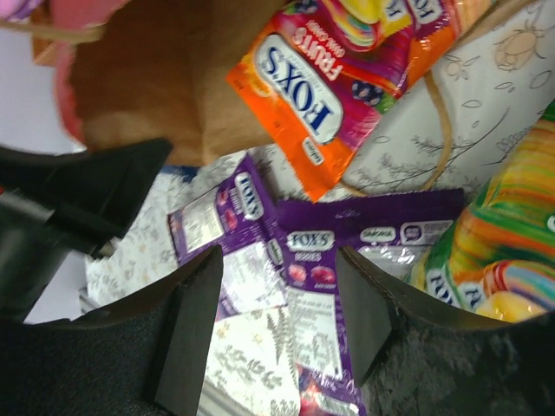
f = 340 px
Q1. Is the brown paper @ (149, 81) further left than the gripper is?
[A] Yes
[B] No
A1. [A]

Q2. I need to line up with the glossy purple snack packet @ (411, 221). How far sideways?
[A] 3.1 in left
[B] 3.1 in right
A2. [B]

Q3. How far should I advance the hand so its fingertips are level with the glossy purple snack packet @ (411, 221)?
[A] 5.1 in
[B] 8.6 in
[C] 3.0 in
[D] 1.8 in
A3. [D]

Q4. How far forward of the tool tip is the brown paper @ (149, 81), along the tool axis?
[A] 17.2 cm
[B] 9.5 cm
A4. [A]

